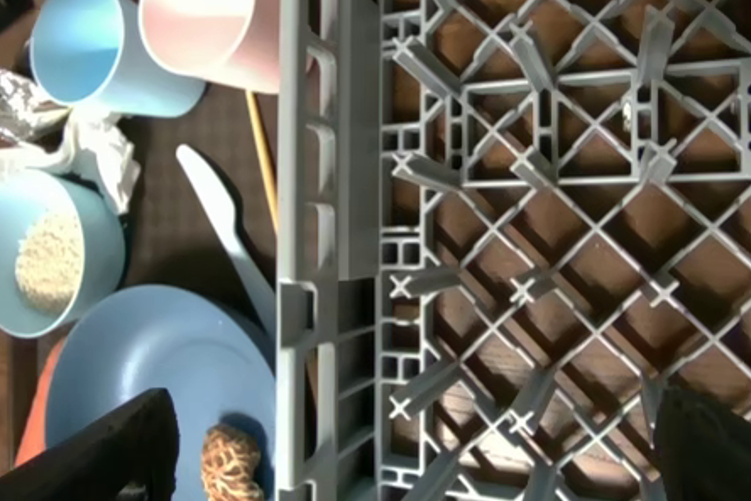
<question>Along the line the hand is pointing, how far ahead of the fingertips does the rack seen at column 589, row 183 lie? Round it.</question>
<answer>~21 centimetres</answer>
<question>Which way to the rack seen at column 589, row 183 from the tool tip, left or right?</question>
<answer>right</answer>
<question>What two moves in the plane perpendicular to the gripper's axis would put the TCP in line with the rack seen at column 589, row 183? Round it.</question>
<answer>right: 9 centimetres and down: 3 centimetres</answer>
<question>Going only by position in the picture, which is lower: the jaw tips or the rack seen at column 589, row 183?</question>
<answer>the jaw tips</answer>
